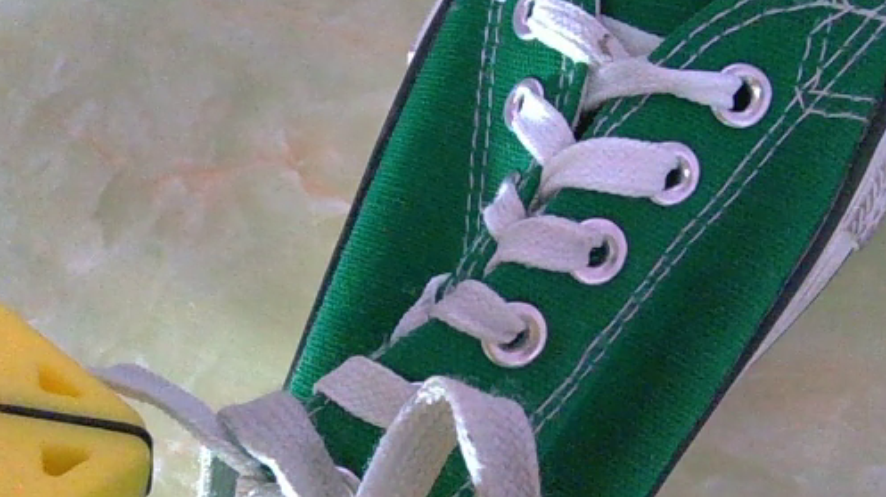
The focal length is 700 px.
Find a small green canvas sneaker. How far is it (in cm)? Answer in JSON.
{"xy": [669, 98], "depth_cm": 10.5}
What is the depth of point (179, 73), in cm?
18.7
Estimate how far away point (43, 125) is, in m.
0.198
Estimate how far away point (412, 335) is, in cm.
9.8
